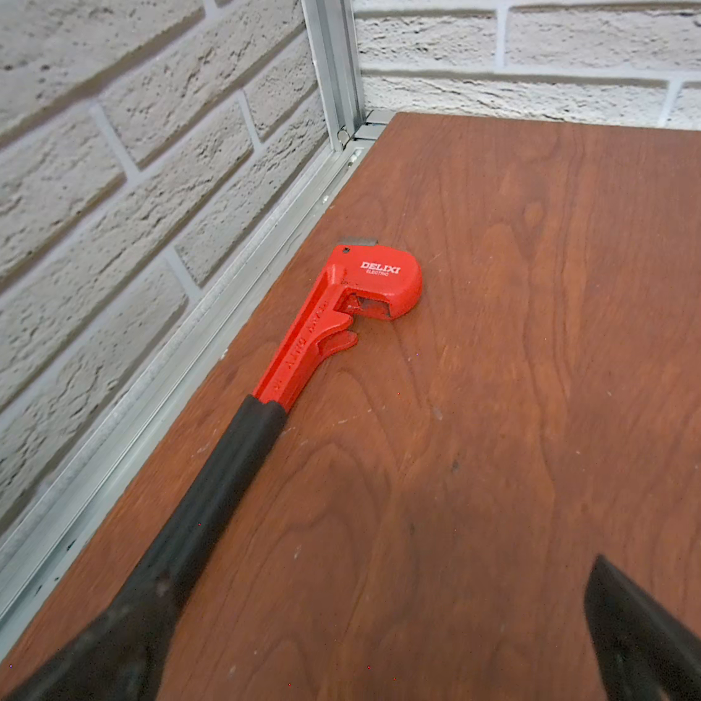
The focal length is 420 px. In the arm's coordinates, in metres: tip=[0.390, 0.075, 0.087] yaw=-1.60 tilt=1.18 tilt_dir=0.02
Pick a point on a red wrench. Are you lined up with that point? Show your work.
Red wrench: at (345, 306)
Where the gripper would land if lowered straight down: (405, 640)
Error right in the image ≈ -0.025 m
Error up in the image ≈ 0.148 m
Image right, in the arm's axes = (cos(yaw), sin(yaw)) = (cos(-1.60), sin(-1.60)) = (-0.029, -1.000)
Image up, in the arm's axes = (-sin(yaw), cos(yaw)) = (1.000, -0.029)
Move = error right · image right + error up · image up = -0.025 · (-0.029, -1.000) + 0.148 · (1.000, -0.029) = (0.149, 0.021) m
Goal = tip + move = (0.390, 0.075) + (0.149, 0.021) = (0.539, 0.096) m
Length of the move = √(0.149² + 0.021²) = 0.150 m
Lined up (within 0.02 m)? 0.150 ≥ 0.02, so no
